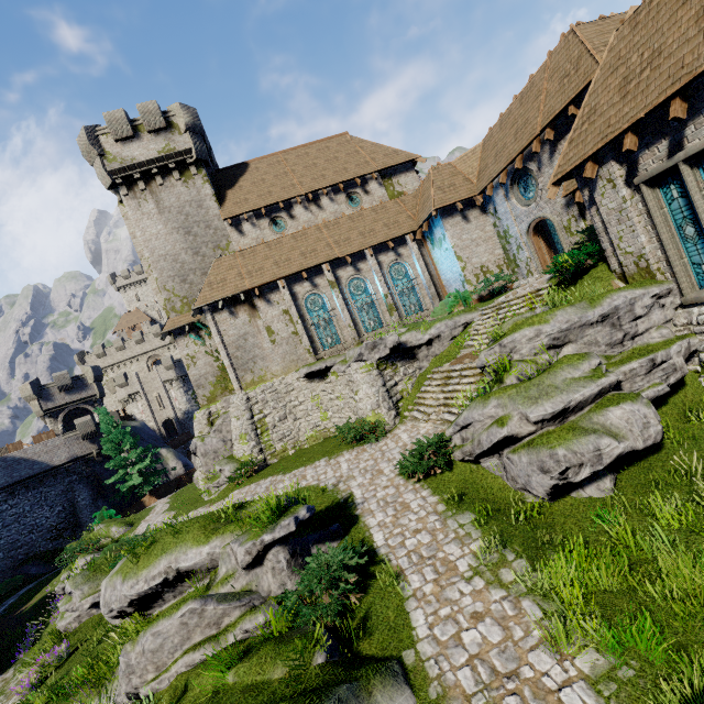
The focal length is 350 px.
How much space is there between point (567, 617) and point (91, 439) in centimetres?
4192

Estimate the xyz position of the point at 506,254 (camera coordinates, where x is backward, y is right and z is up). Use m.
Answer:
(-21.25, 9.33, 5.88)

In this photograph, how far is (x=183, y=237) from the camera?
80.4 ft

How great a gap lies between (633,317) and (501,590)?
8442 millimetres

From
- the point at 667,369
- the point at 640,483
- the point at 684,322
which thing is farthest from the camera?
the point at 684,322

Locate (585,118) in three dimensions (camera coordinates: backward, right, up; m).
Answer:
(-11.31, 7.51, 7.51)

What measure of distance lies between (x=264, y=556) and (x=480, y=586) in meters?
4.87

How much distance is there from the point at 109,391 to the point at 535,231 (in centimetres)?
5941

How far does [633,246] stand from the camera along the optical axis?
1088 cm

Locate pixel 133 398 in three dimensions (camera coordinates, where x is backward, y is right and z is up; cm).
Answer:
(-5253, -3259, -698)

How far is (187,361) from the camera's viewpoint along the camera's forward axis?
24.0 m

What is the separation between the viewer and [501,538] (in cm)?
732

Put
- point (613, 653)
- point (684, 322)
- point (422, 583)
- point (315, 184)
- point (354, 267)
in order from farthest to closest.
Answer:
point (315, 184), point (354, 267), point (684, 322), point (422, 583), point (613, 653)

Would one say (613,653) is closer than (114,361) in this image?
Yes

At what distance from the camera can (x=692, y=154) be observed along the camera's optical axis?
28.7 feet

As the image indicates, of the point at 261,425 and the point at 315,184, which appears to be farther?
the point at 315,184

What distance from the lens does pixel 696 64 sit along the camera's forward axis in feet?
25.9

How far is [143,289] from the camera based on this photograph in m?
68.9

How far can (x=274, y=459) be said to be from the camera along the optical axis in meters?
20.4

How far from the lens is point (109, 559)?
1549cm

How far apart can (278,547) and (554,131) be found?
19053mm

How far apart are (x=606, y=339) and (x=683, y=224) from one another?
3688 mm
